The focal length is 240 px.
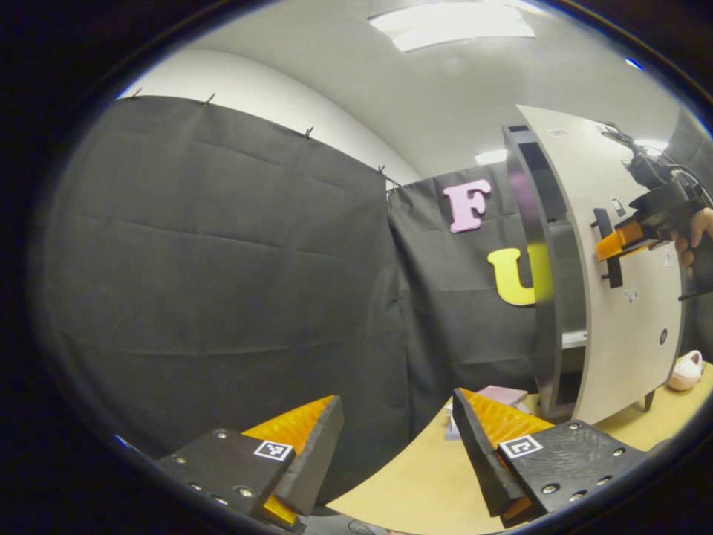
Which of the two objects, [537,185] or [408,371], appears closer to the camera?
[537,185]

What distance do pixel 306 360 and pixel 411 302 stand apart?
2.097 ft

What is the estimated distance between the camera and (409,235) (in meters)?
1.328

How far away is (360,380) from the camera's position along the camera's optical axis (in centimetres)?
89.5

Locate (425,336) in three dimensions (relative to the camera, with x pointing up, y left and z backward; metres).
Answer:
(-0.387, -0.328, -1.076)

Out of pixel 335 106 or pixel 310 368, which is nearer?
pixel 310 368

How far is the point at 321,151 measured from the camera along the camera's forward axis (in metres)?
1.112

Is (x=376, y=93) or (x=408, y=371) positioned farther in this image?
(x=376, y=93)

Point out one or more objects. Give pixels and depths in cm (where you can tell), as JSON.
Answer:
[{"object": "tall cabinet", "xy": [547, 297], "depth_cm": 42.0}, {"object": "wooden table", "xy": [428, 483]}]

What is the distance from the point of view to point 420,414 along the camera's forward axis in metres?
0.998

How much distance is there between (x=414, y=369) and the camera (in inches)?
41.96

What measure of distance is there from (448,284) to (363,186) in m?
0.789

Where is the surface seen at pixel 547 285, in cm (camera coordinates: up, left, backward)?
(-4.7, -43.3, -41.2)

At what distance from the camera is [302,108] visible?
4.986 feet

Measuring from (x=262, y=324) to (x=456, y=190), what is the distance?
128.4 centimetres

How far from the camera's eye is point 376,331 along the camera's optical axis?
3.435 feet

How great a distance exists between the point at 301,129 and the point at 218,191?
72.9 cm

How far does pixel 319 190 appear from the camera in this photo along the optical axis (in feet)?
3.416
